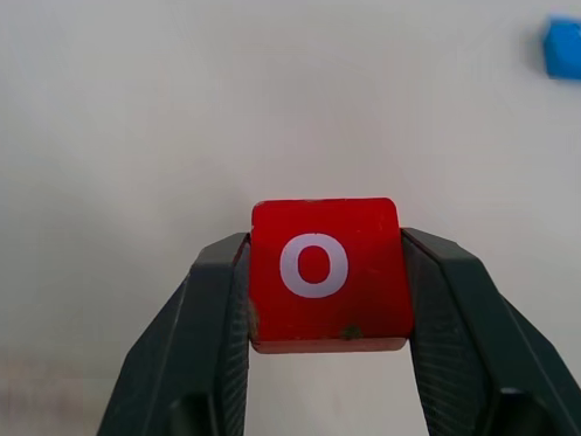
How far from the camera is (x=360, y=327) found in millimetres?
89

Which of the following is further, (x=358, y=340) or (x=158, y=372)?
(x=358, y=340)

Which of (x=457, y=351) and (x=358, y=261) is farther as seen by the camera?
(x=358, y=261)

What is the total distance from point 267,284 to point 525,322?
0.049 metres

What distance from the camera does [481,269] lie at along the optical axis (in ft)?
0.241

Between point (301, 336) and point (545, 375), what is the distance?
0.044m

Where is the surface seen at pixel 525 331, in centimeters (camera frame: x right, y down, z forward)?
(3.3, 1.6, 6.4)

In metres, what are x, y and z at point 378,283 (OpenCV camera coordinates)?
(0.018, 0.013, 0.093)

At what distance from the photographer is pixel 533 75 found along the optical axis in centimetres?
18.1

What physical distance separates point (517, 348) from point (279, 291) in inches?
1.83

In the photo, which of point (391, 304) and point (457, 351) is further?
point (391, 304)

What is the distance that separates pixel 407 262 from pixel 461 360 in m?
0.032

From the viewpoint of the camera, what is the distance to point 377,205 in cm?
10.2

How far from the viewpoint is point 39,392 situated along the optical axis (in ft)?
0.391

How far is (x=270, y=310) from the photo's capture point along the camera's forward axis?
93mm

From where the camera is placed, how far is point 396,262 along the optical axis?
9.5cm

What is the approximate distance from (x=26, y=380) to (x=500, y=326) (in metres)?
0.117

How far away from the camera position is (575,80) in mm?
178

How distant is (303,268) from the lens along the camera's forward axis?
0.096 metres

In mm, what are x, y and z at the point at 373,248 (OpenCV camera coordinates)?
(18, 6, 97)
